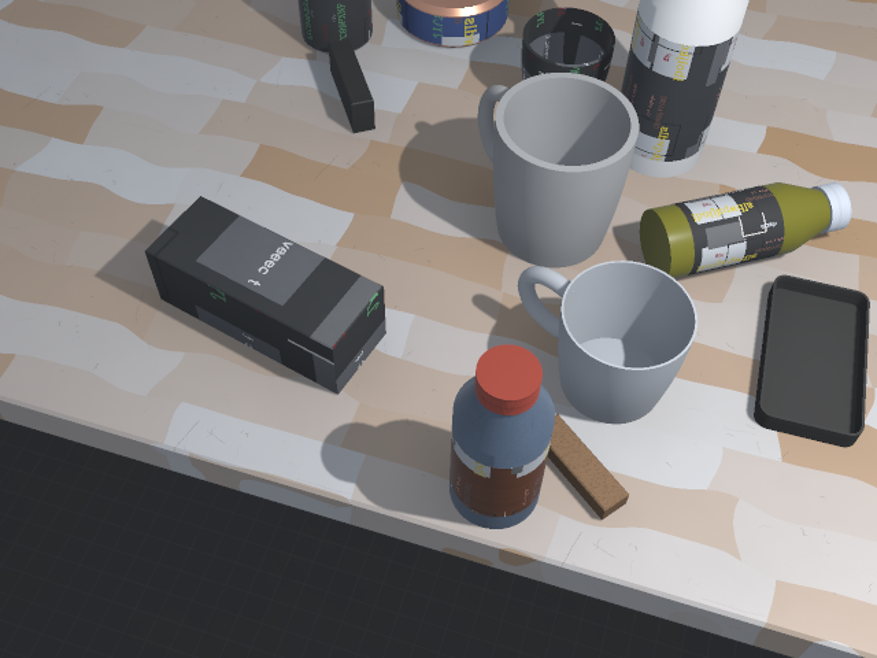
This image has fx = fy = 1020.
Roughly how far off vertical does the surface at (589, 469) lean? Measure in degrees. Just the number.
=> 90
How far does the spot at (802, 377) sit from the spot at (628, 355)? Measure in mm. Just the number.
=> 101
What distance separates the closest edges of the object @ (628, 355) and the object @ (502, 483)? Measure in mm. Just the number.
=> 38
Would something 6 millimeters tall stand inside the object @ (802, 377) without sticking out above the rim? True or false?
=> True
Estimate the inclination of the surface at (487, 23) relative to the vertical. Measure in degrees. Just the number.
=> 0
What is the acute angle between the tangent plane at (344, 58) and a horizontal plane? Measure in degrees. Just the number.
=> 1
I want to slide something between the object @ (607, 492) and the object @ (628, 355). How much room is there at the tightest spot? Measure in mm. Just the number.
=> 14
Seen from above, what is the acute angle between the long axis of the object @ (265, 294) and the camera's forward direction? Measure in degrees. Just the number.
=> 60
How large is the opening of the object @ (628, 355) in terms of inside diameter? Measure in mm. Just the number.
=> 69
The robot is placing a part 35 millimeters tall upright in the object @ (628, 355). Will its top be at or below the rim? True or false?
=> True
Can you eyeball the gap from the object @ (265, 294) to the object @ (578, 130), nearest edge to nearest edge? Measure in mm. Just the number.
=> 95
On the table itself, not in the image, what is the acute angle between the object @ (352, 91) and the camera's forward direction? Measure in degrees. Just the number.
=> 18
